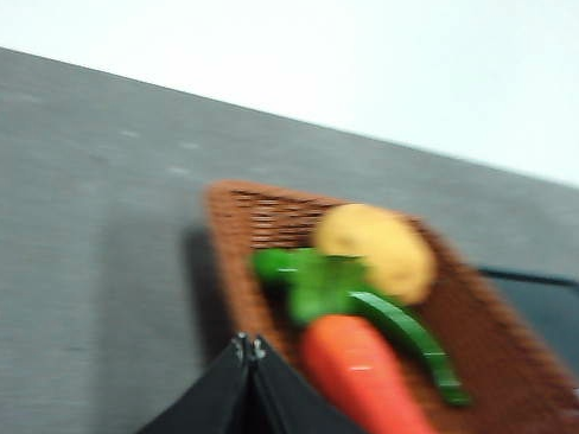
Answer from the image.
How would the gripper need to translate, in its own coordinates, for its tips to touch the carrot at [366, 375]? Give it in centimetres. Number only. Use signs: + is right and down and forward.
[+6, +9, +12]

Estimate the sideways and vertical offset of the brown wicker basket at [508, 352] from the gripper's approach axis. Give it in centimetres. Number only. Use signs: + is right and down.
[+15, +10]

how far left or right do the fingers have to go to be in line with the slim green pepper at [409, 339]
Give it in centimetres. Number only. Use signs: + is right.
+10

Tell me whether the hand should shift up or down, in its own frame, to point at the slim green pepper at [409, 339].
down

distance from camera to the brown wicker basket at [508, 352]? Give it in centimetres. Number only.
32

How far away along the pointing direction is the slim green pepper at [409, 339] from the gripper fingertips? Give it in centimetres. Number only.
19

